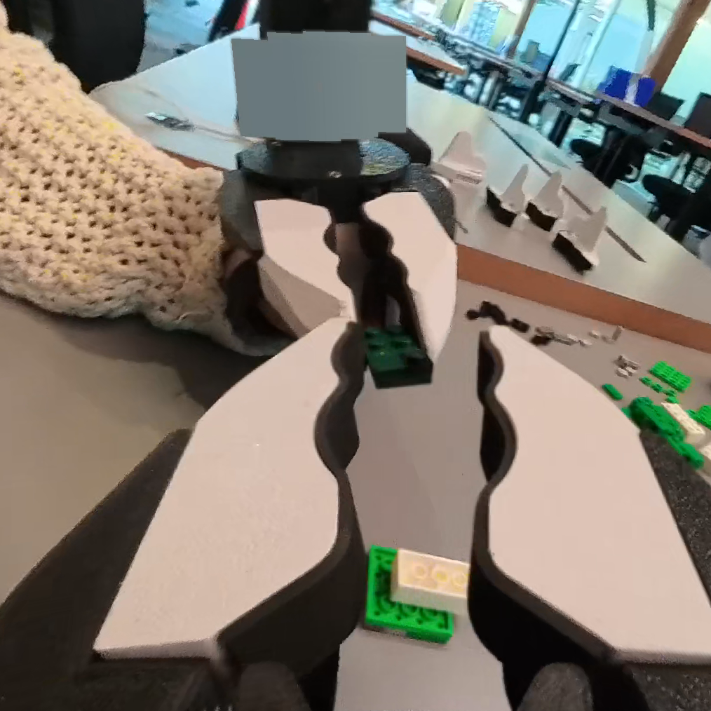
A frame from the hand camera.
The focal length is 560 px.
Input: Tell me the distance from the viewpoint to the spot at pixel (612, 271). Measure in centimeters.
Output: 56.5 centimeters
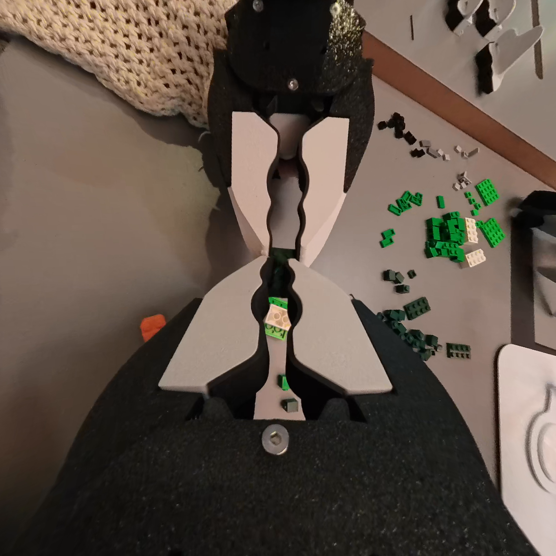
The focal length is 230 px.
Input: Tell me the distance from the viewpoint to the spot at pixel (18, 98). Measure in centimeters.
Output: 17.2 centimeters
